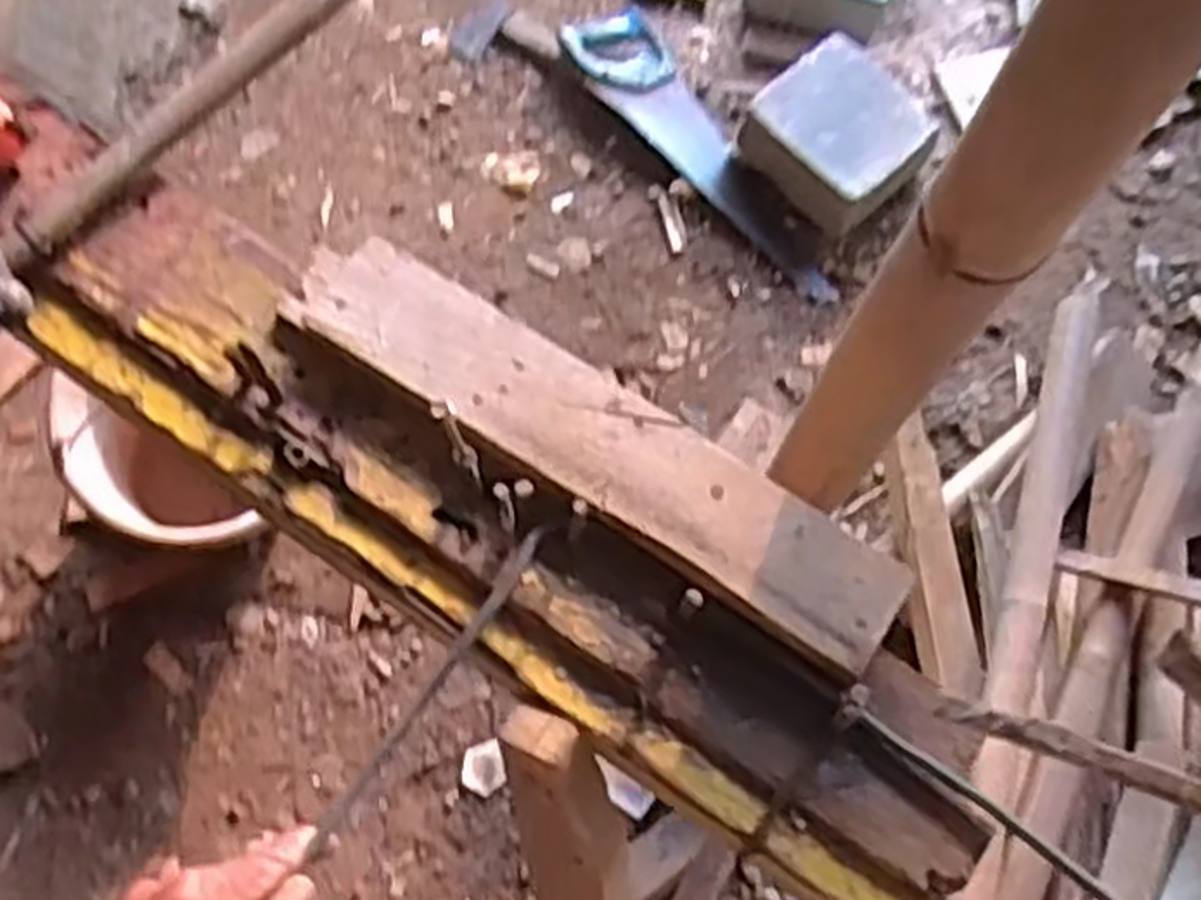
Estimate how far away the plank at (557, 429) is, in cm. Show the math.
Endpoints: (312, 260), (890, 625)
Real span ≈ 32.7 cm
Span in pixels = sqrt((890 - 312)^2 + (625 - 260)^2) = 684 px
Focal length ≈ 1160 px
Distance from the camera = focal length * real span / span in pixels = 1160 * 32.7 / 684 = 55.5 cm
